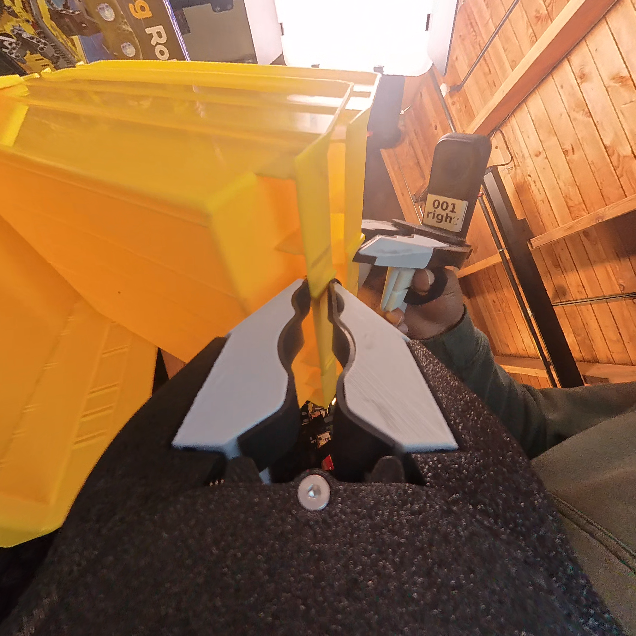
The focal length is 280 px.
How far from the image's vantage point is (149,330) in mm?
240

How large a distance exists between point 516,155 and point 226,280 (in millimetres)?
3509

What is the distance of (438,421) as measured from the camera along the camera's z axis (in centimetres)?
7.0

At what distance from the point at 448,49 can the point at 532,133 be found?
302.7 centimetres

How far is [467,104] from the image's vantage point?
2.970 m

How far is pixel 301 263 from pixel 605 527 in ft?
0.817

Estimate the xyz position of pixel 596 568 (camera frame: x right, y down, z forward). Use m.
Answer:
(0.161, 0.145, 0.165)

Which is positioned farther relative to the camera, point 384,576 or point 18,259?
point 18,259

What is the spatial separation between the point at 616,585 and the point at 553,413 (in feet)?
0.929

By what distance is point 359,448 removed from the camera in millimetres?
72

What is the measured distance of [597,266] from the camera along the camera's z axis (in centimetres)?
229.6

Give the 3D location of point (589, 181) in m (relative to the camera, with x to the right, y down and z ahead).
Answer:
(2.087, -1.049, 2.145)

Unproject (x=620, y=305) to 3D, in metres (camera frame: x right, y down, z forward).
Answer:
(2.388, -0.101, 2.216)

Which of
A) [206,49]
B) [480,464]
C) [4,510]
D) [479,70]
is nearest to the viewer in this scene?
[480,464]

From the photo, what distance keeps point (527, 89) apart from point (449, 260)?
3204 mm

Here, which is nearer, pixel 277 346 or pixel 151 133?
pixel 277 346

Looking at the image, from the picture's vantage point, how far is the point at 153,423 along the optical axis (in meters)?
0.069

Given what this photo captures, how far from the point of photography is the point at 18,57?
0.286 metres

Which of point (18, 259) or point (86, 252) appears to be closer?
point (86, 252)

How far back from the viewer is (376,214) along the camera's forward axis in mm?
4222

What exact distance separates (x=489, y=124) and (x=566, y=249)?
135.8 cm

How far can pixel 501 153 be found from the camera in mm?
2787

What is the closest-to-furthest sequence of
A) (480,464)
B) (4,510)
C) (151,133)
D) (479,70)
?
(480,464), (151,133), (4,510), (479,70)
